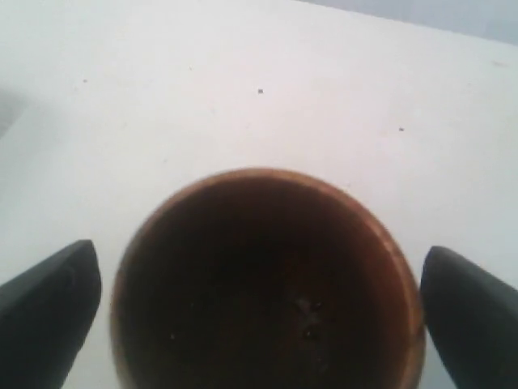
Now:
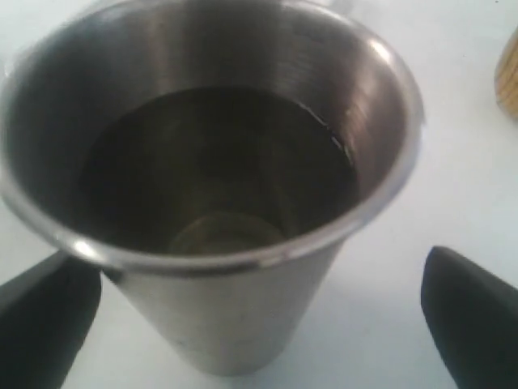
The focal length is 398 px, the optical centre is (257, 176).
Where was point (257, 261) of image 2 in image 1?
moved
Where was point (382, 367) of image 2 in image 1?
out of view
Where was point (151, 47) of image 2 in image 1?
out of view
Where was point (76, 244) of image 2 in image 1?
moved
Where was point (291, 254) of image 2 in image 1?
moved
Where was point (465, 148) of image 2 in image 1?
out of view
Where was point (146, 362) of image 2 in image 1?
out of view
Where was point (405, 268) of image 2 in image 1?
out of view
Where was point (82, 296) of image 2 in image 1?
on the gripper
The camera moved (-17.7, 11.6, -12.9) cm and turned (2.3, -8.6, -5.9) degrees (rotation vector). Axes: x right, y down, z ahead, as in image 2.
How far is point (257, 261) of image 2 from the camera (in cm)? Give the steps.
Same point in image 1: it moved, so can't triangulate
Depth by eye ~ 6.2 cm
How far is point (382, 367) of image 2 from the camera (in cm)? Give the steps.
Same point in image 1: out of view, so can't triangulate
Depth by eye ~ 16.3 cm
